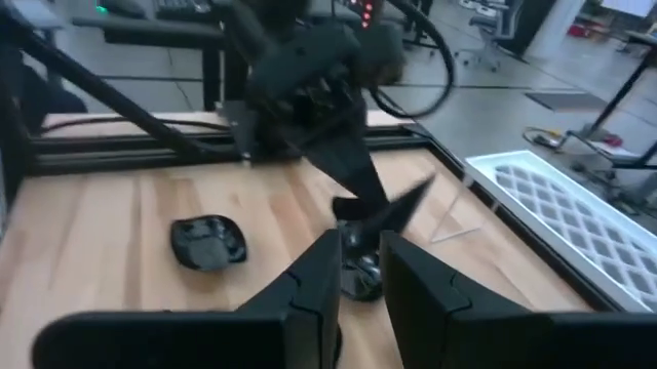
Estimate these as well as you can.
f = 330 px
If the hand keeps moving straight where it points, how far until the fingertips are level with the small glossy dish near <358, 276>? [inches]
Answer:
The small glossy dish near <358, 276>: 9.8 inches.
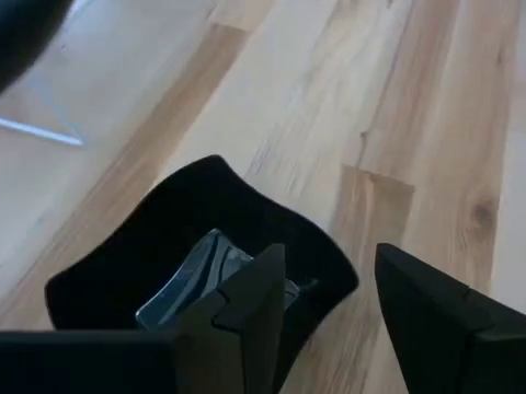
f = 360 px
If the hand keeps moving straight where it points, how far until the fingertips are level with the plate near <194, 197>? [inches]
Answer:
The plate near <194, 197>: 2.7 inches.
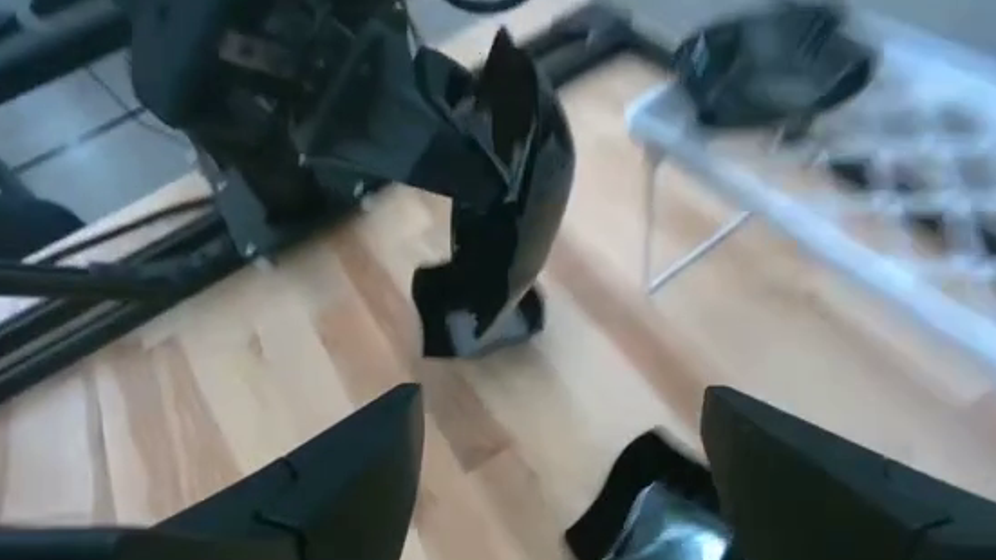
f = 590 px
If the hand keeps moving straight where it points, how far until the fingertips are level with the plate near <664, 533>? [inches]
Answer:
The plate near <664, 533>: 6.4 inches.
